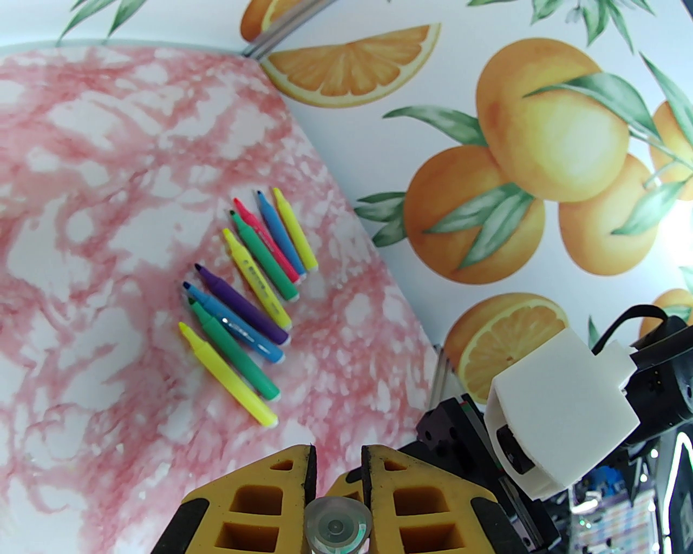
How far does the camera sit from the pink marble table at pixel [80, 190]?
Answer:
23.9cm
Looking at this photo, what's the depth of the surface at [303, 26]?
Answer:
57.4cm
Along the viewing direction, how far away is the surface at [70, 96]?
Answer:
24.4cm
How far away does the surface at [256, 496] sit from the point where this was shot?
Answer:
7.0cm
